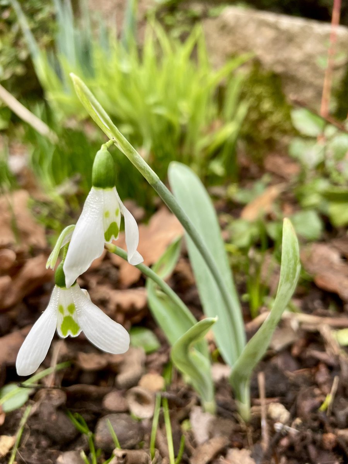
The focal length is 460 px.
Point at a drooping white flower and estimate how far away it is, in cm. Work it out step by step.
Pixel: (99, 222)
Opposite edges: (67, 287), (109, 154)
Size in the image = √((109 - 67)² + (287 - 154)²) = 139 px
Physical size ≈ 3.5 cm
Depth = focal length × physical size / size in the image = 460 × 3.5 / 139 = 11.6 cm
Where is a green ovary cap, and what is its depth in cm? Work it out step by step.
Pixel: (103, 169)
Opposite edges: (103, 145), (104, 188)
Size in the image = √((104 - 103)² + (188 - 145)²) = 43 px
Physical size ≈ 1.1 cm
Depth = focal length × physical size / size in the image = 460 × 1.1 / 43 = 11.8 cm
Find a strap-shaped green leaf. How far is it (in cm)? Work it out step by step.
Pixel: (271, 320)
Opposite edges: (239, 409), (295, 232)
Size in the image = √((295 - 239)² + (409 - 232)²) = 186 px
Physical size ≈ 6.0 cm
Depth = focal length × physical size / size in the image = 460 × 6.0 / 186 = 14.8 cm
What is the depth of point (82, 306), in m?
0.126
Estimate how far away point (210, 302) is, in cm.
19.7
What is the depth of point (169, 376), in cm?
21.1
